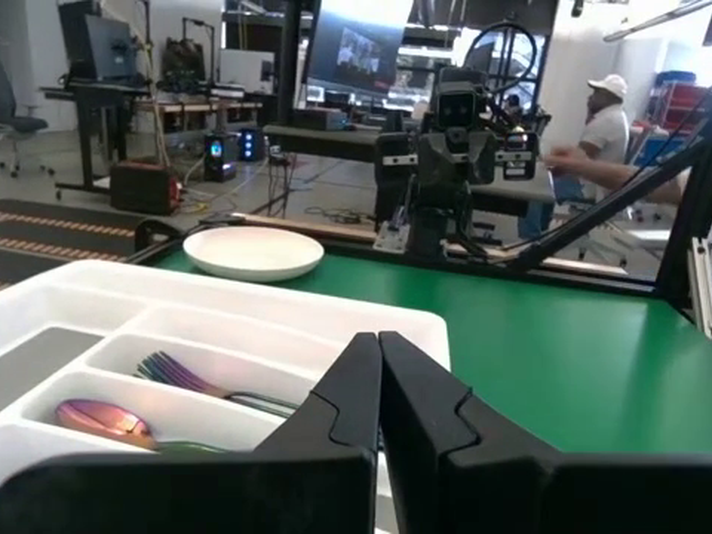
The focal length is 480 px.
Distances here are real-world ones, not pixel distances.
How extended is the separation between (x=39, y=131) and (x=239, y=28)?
2.360 m

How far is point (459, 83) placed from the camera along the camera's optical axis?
0.603 m

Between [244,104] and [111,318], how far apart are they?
16.939 feet

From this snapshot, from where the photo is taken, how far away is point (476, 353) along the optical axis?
0.515m

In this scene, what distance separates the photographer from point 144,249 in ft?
2.148

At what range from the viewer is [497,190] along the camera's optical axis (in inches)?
46.88

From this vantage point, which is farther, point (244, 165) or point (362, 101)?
point (244, 165)

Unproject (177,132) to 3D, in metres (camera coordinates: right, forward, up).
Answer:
(-1.812, 4.803, 1.357)

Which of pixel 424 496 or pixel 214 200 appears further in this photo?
pixel 214 200

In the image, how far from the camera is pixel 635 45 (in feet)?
14.890

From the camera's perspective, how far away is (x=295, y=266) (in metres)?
0.627

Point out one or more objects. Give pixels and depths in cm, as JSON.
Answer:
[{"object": "fork", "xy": [183, 376], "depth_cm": 36.7}, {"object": "spoon", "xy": [106, 423], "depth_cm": 30.5}]

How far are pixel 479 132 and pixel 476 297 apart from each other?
0.221 metres

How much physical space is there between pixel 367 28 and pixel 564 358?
1189 millimetres

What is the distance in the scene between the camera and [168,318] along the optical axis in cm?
44.0

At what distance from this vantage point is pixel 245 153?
5185 millimetres

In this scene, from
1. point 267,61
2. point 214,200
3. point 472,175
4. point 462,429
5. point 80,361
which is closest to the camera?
point 462,429

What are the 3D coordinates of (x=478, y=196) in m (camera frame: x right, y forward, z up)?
(0.304, 1.211, 0.175)
